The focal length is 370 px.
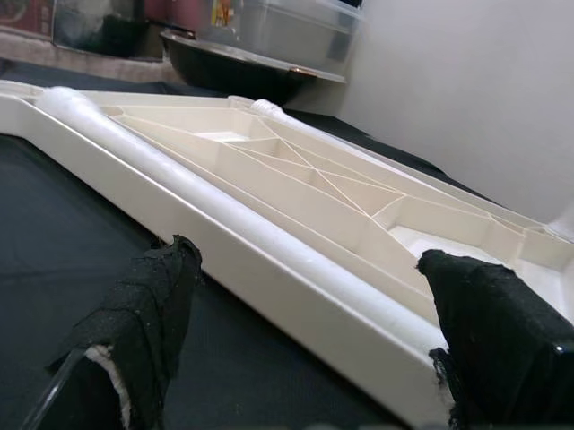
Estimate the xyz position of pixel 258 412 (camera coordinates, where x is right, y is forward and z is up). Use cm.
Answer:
(-1.2, 14.2, -7.7)

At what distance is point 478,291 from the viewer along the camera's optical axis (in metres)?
0.077

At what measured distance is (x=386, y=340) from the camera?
0.138 m

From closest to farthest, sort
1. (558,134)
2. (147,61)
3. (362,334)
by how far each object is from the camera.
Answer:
(362,334)
(558,134)
(147,61)

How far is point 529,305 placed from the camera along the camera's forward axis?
6.7cm

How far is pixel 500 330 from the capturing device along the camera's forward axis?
69 mm

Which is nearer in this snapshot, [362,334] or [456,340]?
[456,340]

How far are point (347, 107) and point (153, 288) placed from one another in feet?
2.701

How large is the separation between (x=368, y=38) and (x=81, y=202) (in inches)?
28.31

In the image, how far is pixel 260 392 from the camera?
0.483ft

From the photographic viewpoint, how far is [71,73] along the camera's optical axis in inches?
22.56

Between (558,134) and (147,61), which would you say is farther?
(147,61)

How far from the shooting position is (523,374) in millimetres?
63

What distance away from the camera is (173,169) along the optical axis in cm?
20.4

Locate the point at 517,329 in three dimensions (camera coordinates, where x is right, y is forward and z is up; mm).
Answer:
(41, 65, -21)

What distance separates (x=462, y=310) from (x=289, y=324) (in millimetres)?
97

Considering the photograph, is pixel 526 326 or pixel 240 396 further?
pixel 240 396

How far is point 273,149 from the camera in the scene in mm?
397

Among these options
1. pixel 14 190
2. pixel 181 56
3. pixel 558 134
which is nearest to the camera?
pixel 14 190

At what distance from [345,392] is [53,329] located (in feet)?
0.420

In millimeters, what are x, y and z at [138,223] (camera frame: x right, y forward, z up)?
(-94, 224, -5)

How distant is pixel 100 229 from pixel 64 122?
0.091m

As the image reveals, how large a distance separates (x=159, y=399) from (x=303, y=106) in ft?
2.735
